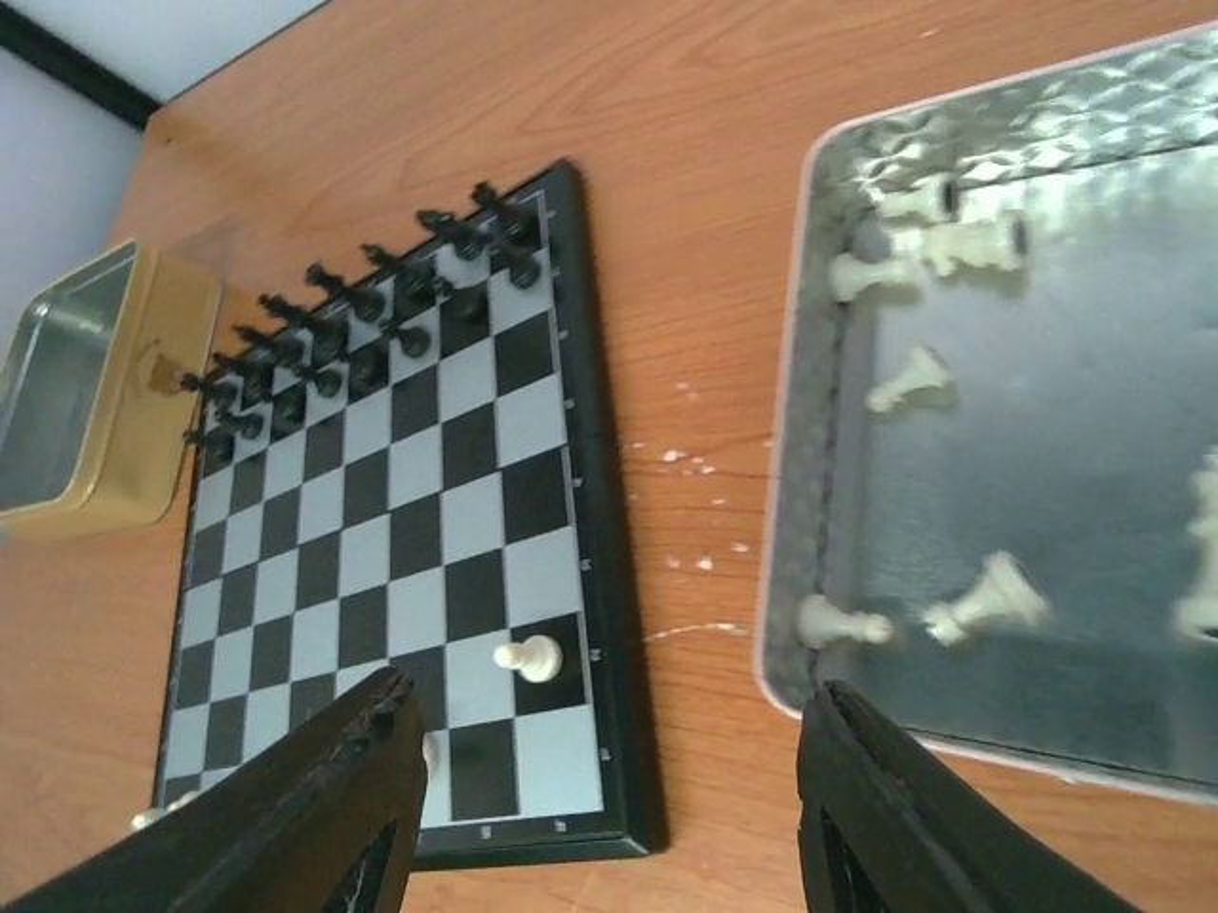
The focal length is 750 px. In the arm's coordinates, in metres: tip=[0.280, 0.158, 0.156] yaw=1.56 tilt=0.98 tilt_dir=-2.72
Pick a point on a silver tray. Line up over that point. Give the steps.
Silver tray: pixel (1076, 436)
Spot straight below the gripper: (894, 726)
Gap right in the picture: about 0.059 m
Gap up in the picture: about 0.075 m
Picture right, in the arm's axes = (cos(yaw), sin(yaw)) = (cos(1.56), sin(1.56)) = (0.011, 1.000)
Picture up, in the arm's axes = (-sin(yaw), cos(yaw)) = (-1.000, 0.011)
Move = gap right * picture right + gap up * picture up = 0.059 * (0.011, 1.000) + 0.075 * (-1.000, 0.011) = (-0.074, 0.060) m
Target = tip + move = (0.280, 0.158) + (-0.074, 0.060) = (0.206, 0.218) m
Length of the move = sqrt((-0.074)^2 + 0.060^2) = 0.095 m
Already lined up (within 0.02 m)? 0.095 >= 0.02, so no
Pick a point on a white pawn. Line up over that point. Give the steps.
White pawn: pixel (1000, 598)
Spot straight below the gripper: (894, 726)
Gap right in the picture: about 0.035 m
Gap up in the picture: about 0.030 m
Picture right, in the arm's axes = (cos(yaw), sin(yaw)) = (cos(1.56), sin(1.56)) = (0.011, 1.000)
Picture up, in the arm's axes = (-sin(yaw), cos(yaw)) = (-1.000, 0.011)
Move = gap right * picture right + gap up * picture up = 0.035 * (0.011, 1.000) + 0.030 * (-1.000, 0.011) = (-0.030, 0.035) m
Target = tip + move = (0.280, 0.158) + (-0.030, 0.035) = (0.250, 0.193) m
Length of the move = sqrt((-0.030)^2 + 0.035^2) = 0.046 m
Already lined up (within 0.02 m)? 0.046 >= 0.02, so no
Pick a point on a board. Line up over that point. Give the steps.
Board: pixel (438, 522)
Spot straight below the gripper: (894, 726)
Gap right in the picture: about -0.168 m
Gap up in the picture: about 0.082 m
Picture right, in the arm's axes = (cos(yaw), sin(yaw)) = (cos(1.56), sin(1.56)) = (0.011, 1.000)
Picture up, in the arm's axes = (-sin(yaw), cos(yaw)) = (-1.000, 0.011)
Move = gap right * picture right + gap up * picture up = -0.168 * (0.011, 1.000) + 0.082 * (-1.000, 0.011) = (-0.084, -0.167) m
Target = tip + move = (0.280, 0.158) + (-0.084, -0.167) = (0.196, -0.009) m
Length of the move = sqrt((-0.084)^2 + (-0.167)^2) = 0.187 m
Already lined up (within 0.02 m)? 0.187 >= 0.02, so no
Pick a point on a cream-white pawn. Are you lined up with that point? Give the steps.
Cream-white pawn: pixel (535, 657)
Spot straight below the gripper: (894, 726)
Gap right in the picture: about -0.110 m
Gap up in the picture: about 0.024 m
Picture right, in the arm's axes = (cos(yaw), sin(yaw)) = (cos(1.56), sin(1.56)) = (0.011, 1.000)
Picture up, in the arm's axes = (-sin(yaw), cos(yaw)) = (-1.000, 0.011)
Move = gap right * picture right + gap up * picture up = -0.110 * (0.011, 1.000) + 0.024 * (-1.000, 0.011) = (-0.025, -0.110) m
Target = tip + move = (0.280, 0.158) + (-0.025, -0.110) = (0.255, 0.048) m
Length of the move = sqrt((-0.025)^2 + (-0.110)^2) = 0.113 m
Lined up (within 0.02 m)? 0.113 >= 0.02, so no
